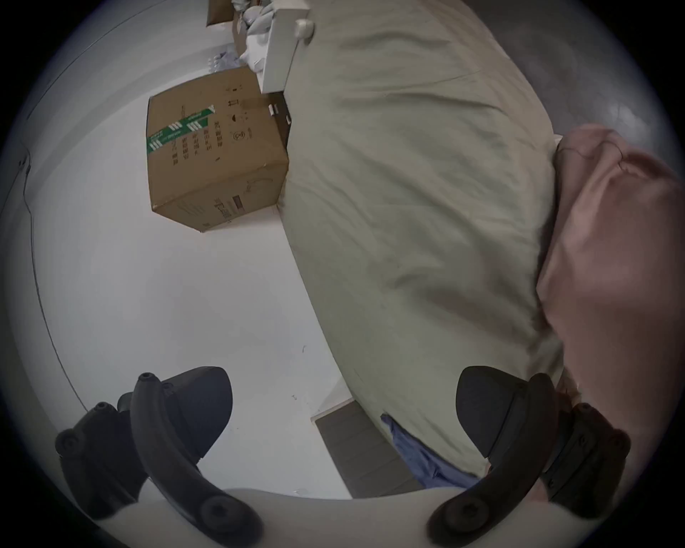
(1) Would you say the surface at (x=295, y=237) is behind the surface at (x=318, y=322), depth-wise, from the camera's view?
Solution: No.
(2) Would you say the surface at (x=262, y=259) is behind the surface at (x=258, y=130), depth-wise, from the camera's view?
Solution: Yes.
(3) Would you say the surface at (x=253, y=341) is behind the surface at (x=200, y=311), depth-wise, from the camera's view?
Solution: Yes.
